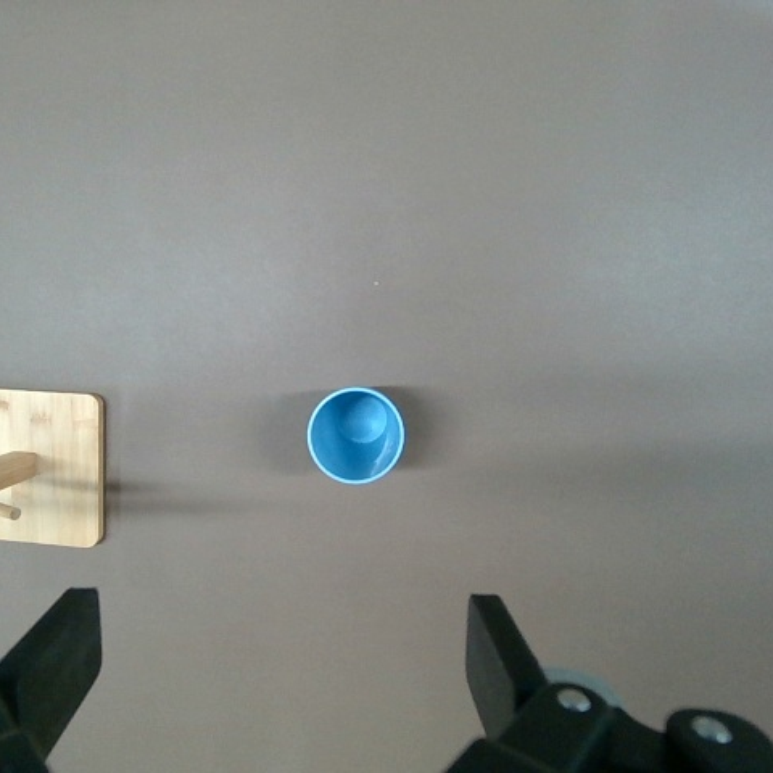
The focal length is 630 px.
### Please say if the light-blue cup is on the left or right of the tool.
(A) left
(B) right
(B)

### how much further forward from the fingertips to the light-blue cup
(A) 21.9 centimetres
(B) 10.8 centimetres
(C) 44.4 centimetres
(C)

